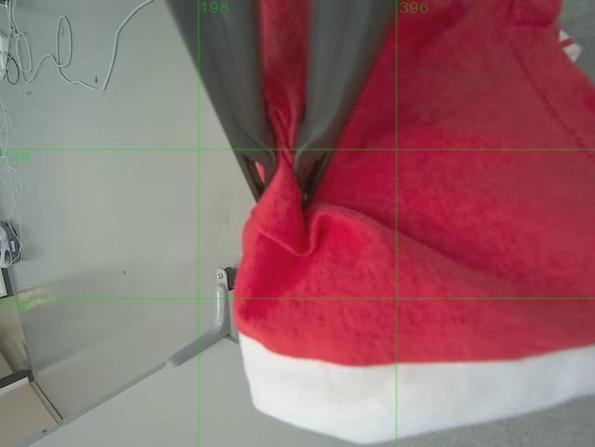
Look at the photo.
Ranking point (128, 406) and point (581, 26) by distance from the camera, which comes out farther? Probably point (128, 406).
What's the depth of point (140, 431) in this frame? Roughly 0.566 m from the viewpoint.
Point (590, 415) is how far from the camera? Maybe 0.163 m.
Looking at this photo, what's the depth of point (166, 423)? I'd estimate 0.572 m.
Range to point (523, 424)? It's 0.186 m away.
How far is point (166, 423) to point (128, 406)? Around 0.095 m, point to point.
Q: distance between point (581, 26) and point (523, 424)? Best guess: 0.229 m.
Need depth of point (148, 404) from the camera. Looks like 0.604 m.
